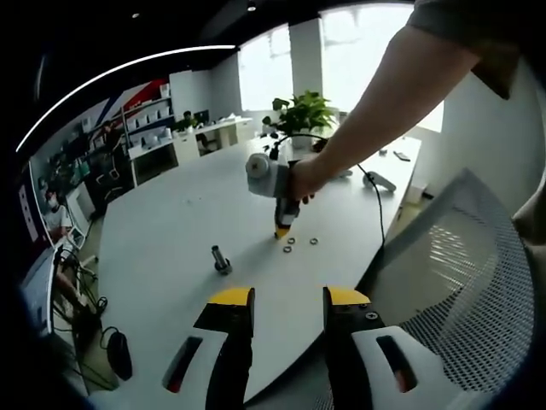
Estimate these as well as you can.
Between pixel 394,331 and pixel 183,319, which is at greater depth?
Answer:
pixel 183,319
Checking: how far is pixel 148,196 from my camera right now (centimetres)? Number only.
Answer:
68.7
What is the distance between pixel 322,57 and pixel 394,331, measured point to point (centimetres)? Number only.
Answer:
305.8
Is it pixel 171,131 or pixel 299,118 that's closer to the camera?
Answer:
pixel 299,118
